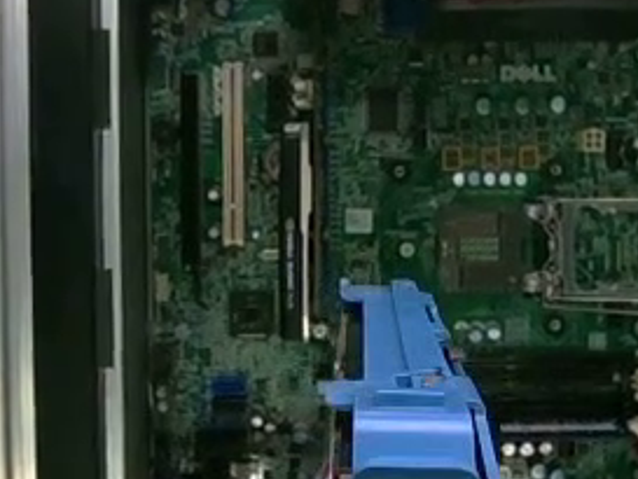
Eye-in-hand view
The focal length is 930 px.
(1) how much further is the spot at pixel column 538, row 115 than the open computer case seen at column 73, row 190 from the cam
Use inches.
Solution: Something like 5.8 inches.
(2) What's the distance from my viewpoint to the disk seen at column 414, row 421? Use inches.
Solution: Close to 5.3 inches.
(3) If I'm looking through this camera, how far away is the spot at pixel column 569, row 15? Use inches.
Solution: Looks like 12.9 inches.
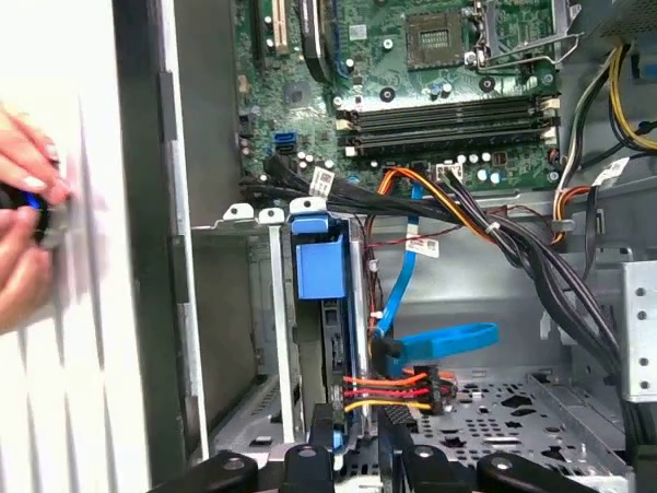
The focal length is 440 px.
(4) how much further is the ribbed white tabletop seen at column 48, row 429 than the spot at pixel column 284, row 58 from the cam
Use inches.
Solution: Something like 2.2 inches.
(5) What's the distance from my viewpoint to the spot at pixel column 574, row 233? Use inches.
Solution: Close to 11.5 inches.
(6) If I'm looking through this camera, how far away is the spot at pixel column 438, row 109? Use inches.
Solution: Looks like 12.9 inches.
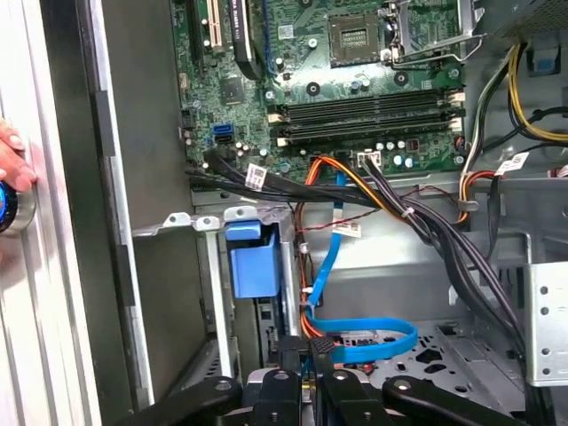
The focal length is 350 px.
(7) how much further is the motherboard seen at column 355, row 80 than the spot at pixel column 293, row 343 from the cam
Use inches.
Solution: Something like 5.8 inches.
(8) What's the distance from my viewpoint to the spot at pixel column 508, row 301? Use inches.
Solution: Close to 8.2 inches.
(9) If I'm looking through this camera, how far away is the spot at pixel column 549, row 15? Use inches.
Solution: Looks like 9.1 inches.
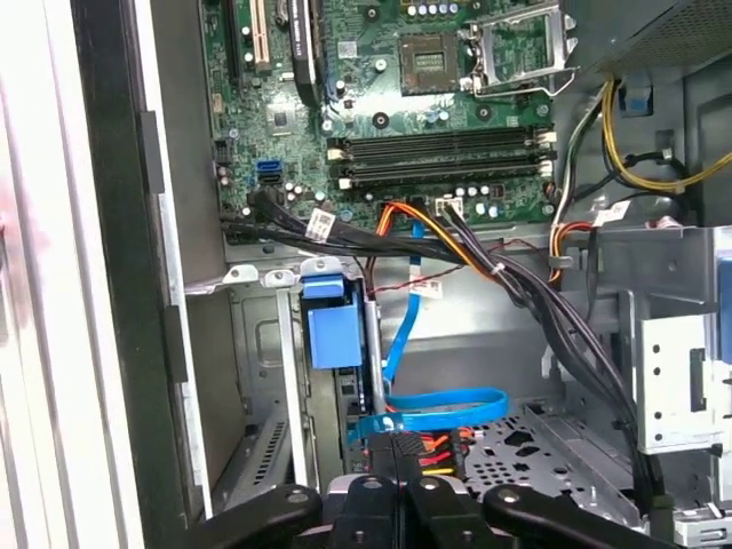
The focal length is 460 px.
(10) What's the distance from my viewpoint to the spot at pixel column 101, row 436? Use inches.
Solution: Close to 14.1 inches.
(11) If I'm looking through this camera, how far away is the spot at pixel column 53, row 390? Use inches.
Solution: Looks like 14.0 inches.
